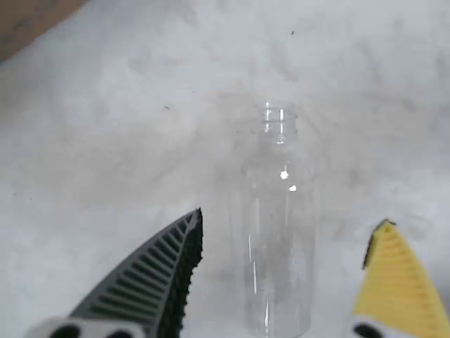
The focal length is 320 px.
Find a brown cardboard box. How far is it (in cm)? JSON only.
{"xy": [25, 19], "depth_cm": 13.0}
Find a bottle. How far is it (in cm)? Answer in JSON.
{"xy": [272, 213], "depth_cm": 17.7}
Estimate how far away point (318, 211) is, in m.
0.177
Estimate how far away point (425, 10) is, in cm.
14.0
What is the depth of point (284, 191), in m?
0.173
